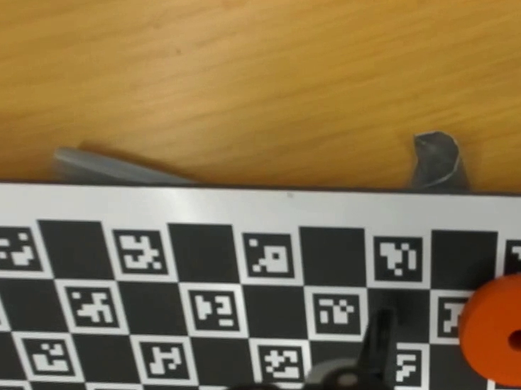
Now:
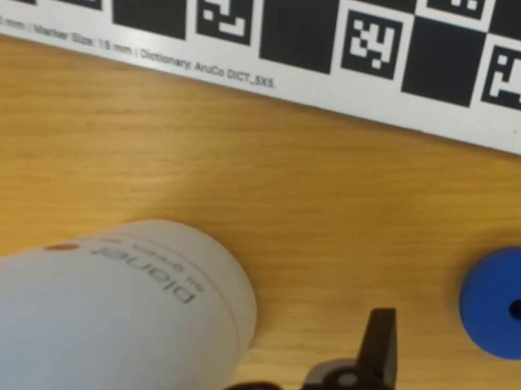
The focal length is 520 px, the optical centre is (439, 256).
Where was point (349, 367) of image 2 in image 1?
on the gripper
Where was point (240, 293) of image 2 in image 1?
out of view
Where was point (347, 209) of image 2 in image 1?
out of view
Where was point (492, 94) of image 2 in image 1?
out of view
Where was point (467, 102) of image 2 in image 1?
out of view
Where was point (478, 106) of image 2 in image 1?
out of view
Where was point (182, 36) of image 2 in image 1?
out of view
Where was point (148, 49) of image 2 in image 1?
out of view
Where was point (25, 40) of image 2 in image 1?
out of view
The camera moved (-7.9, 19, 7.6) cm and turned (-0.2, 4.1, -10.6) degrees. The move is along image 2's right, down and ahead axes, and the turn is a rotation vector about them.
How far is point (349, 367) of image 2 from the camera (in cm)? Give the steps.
In image 1: it moves with the camera, so can't triangulate
Depth: about 11.8 cm
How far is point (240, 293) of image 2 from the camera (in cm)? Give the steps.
In image 1: out of view, so can't triangulate
Depth: about 16.5 cm
